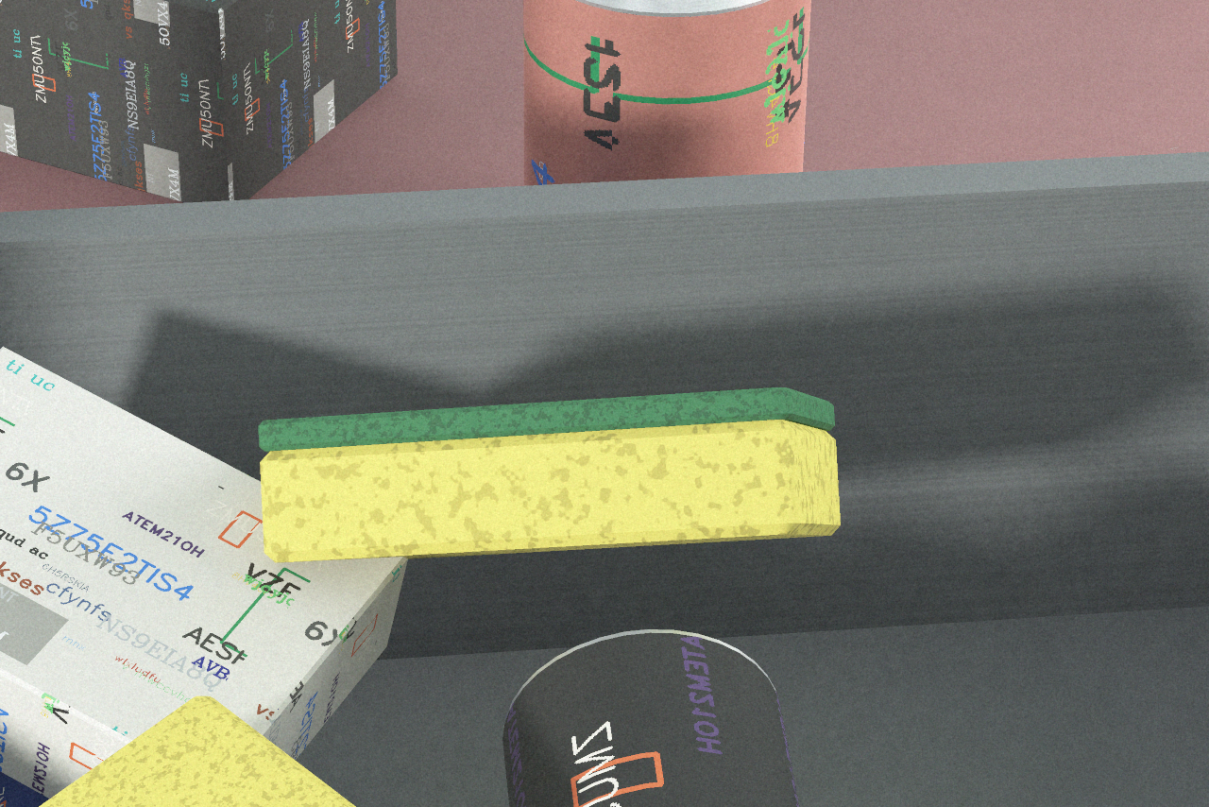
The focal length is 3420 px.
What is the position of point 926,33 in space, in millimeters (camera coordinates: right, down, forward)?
(100, -115, 1068)

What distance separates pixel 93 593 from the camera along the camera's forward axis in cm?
65.0

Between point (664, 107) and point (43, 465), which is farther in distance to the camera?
point (664, 107)

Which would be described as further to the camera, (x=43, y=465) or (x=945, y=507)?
(x=945, y=507)

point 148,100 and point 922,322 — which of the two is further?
point 148,100

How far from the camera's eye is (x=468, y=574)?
78.4 cm

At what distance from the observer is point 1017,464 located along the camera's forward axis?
0.785 meters

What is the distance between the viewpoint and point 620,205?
738 millimetres

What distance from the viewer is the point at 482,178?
989mm

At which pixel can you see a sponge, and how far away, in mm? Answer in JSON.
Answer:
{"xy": [550, 476], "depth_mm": 648}

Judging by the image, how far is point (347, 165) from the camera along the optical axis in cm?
99.4

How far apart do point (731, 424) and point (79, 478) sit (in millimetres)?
130

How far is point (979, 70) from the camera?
3.438 feet

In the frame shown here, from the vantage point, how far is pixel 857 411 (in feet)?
2.533

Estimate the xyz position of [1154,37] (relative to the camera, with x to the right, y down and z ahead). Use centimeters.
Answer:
(17.1, -11.4, 106.8)

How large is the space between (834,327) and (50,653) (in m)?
0.206

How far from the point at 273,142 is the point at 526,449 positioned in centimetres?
35.0

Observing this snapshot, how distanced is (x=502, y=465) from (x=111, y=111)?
0.354m
